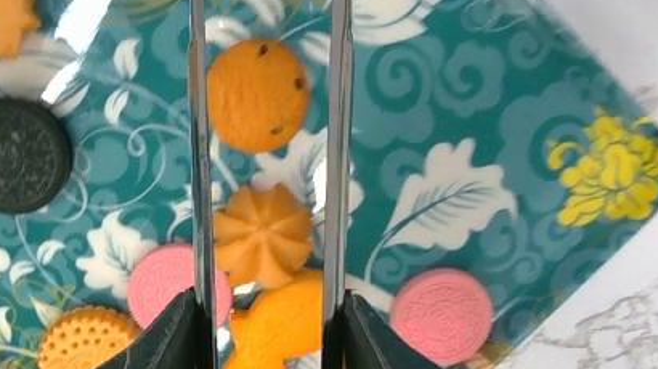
Which of the black cookie @ [8, 143] or the orange flower cookie @ [260, 231] sits with a smaller gap to the image's upper border?
the black cookie
Which way, left or right in the camera's view, would the orange flower cookie @ [260, 231] move if kicked on the side turned away from the black cookie @ [8, 143]?
left
If rows were numbered upward starting from the bottom edge, which of the orange flower cookie @ [260, 231] or the black cookie @ [8, 143] would be in a lower-numbered row?
the orange flower cookie
To list the black cookie @ [8, 143] after the orange flower cookie @ [260, 231] when naming things across the image from one edge to the other, which edge, right or left, do you begin at?
right
